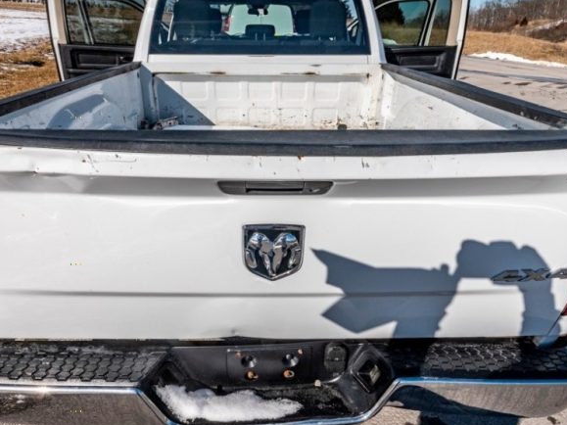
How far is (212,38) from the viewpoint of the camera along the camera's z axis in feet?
12.1

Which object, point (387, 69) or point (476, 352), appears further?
point (387, 69)

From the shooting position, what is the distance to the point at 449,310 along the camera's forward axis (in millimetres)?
1576

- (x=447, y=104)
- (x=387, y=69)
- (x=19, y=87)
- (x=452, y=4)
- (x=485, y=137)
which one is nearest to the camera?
(x=485, y=137)

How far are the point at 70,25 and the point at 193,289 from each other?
13.3ft

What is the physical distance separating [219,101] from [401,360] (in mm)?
2748

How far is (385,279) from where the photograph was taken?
1478 mm

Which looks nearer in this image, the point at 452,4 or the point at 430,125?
the point at 430,125

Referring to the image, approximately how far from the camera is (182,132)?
1443 mm

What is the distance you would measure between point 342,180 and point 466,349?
919 millimetres

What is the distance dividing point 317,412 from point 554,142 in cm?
124

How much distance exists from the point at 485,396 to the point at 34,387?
5.44ft

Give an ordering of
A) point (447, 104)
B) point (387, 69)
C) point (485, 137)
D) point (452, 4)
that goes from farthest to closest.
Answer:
point (452, 4)
point (387, 69)
point (447, 104)
point (485, 137)

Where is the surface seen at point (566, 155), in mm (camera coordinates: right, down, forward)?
(879, -178, 1329)

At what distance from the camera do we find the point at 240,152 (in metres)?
1.25

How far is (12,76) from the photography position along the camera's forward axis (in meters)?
12.5

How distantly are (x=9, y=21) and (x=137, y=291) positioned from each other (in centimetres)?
3771

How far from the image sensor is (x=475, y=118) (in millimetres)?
2251

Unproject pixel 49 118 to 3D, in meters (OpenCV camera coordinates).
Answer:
(-1.20, -0.48, 2.08)

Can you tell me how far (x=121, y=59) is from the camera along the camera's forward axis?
13.7ft

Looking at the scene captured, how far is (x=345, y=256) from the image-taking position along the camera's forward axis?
4.64ft

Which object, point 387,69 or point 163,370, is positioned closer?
point 163,370

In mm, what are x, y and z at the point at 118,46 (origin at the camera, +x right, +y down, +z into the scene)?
(-1718, -1720, 4232)
